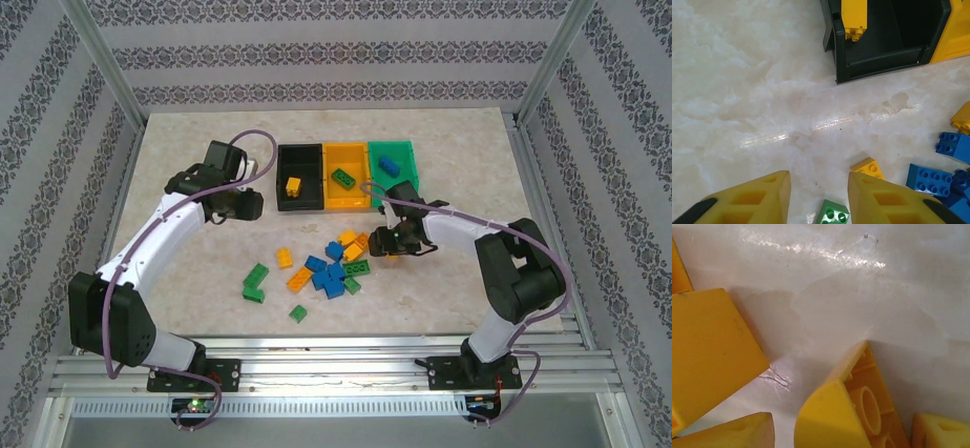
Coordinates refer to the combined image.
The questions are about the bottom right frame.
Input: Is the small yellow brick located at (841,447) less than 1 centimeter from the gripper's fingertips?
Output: No.
